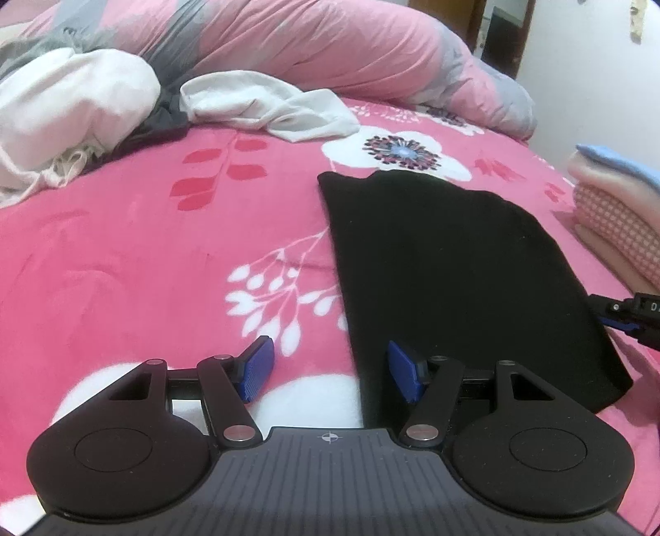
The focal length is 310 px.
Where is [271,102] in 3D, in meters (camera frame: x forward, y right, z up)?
(0.415, -0.091, 0.256)

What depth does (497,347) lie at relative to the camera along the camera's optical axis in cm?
17.4

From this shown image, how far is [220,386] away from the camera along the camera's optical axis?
0.08 metres

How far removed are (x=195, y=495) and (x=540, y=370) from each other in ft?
0.67

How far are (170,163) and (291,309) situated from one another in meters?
0.27

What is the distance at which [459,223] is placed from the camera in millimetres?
272

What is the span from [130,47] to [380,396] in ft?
2.16

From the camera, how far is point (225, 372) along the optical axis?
97mm

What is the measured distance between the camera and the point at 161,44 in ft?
1.29

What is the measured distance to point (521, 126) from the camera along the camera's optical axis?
0.80m

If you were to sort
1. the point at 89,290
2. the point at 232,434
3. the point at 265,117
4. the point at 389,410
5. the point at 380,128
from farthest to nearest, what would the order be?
the point at 380,128, the point at 265,117, the point at 89,290, the point at 389,410, the point at 232,434

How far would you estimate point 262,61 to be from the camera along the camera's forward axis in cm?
50.7

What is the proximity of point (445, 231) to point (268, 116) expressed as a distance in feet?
1.02

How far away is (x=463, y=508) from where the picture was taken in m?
0.04

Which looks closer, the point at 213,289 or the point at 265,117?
the point at 213,289

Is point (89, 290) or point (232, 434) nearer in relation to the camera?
point (232, 434)

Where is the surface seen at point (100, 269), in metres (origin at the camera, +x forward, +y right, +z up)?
(0.182, -0.170, 0.001)

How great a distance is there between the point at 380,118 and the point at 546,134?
1.46 meters

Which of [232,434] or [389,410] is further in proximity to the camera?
[389,410]

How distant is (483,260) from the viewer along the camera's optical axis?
237 millimetres

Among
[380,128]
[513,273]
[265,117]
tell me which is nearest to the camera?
[513,273]

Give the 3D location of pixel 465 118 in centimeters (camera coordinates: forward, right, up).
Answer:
(78.0, 40.0, 45.6)

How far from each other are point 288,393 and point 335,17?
0.65 metres
